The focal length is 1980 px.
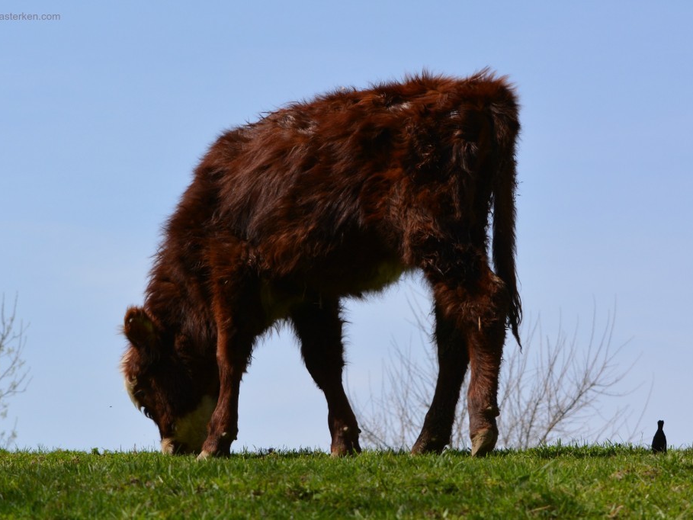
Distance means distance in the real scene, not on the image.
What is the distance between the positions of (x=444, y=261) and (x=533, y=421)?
2183 centimetres

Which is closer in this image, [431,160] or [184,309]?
[431,160]

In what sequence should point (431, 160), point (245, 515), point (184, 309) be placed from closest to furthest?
1. point (245, 515)
2. point (431, 160)
3. point (184, 309)

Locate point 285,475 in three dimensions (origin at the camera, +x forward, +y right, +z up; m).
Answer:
(13.01, -0.40, -1.42)

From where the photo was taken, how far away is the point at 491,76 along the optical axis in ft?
53.7

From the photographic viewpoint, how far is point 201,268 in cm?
1792

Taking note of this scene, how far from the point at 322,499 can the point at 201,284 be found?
20.4ft

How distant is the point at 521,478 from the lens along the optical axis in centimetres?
1283

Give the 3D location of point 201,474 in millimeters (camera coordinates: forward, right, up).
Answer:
(13324, -977, -1447)

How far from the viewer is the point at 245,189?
17090 millimetres

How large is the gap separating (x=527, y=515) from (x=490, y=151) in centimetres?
478

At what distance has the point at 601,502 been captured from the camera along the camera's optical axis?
12.2m

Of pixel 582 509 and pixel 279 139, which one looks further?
pixel 279 139

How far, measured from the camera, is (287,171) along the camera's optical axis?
16420mm

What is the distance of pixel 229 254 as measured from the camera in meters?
17.3

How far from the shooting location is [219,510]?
38.0 feet

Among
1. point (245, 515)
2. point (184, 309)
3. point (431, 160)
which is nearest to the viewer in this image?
point (245, 515)

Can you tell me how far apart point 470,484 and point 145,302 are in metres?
7.51

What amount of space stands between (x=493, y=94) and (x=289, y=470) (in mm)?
4080

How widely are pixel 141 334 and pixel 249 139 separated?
217 centimetres

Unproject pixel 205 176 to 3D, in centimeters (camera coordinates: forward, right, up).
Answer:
(1828, -130, 77)

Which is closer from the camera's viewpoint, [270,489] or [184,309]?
[270,489]

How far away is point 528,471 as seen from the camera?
13325mm
